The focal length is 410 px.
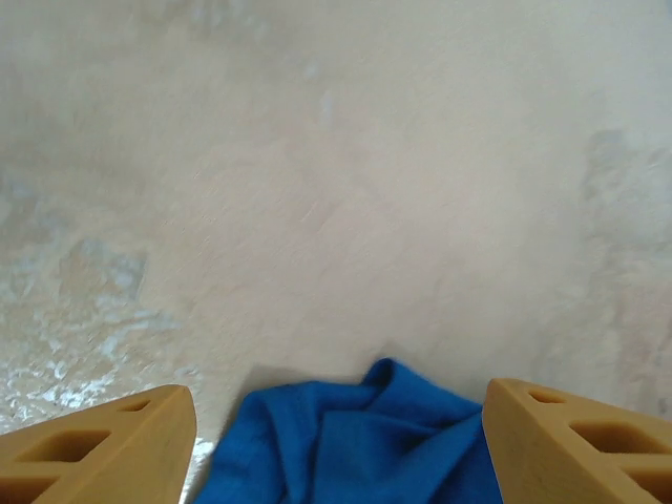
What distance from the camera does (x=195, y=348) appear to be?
0.510ft

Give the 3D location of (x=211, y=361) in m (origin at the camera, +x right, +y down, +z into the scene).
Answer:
(-0.047, 0.044, 0.160)

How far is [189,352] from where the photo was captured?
0.154 meters

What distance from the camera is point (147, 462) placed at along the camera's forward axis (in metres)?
0.073

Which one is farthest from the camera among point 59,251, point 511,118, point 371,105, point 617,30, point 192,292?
point 617,30

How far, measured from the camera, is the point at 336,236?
18.3 centimetres

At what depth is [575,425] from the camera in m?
0.069

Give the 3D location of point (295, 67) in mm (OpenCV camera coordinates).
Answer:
(-14, -71, 160)

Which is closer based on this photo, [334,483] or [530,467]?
[530,467]

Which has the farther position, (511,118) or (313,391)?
(511,118)

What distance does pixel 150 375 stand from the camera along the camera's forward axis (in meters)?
0.148

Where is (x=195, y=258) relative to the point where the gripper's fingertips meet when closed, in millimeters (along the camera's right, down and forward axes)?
(-51, -31, 57)

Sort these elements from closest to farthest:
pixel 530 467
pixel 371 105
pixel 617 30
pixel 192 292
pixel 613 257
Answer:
pixel 530 467 < pixel 192 292 < pixel 371 105 < pixel 617 30 < pixel 613 257

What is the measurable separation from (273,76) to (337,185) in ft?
0.168

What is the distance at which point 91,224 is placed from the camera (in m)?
0.131

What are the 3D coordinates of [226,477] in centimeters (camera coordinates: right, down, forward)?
(-4.3, 9.3, 16.6)

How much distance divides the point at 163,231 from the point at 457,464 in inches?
7.15

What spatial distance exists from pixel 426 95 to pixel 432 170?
0.037 m

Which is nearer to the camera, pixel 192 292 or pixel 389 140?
pixel 192 292

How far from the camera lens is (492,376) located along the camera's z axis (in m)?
0.267

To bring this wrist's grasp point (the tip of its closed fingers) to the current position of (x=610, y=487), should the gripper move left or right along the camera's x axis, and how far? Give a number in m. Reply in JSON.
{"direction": "right", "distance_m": 0.036}

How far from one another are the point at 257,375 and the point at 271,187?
78 millimetres

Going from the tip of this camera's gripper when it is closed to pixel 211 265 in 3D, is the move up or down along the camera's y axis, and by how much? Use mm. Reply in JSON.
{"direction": "up", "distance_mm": 28}

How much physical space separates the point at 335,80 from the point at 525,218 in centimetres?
15.9

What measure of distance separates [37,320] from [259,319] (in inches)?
2.98

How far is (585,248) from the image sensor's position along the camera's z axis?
0.307 meters

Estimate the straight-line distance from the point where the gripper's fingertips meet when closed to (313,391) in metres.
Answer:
0.095
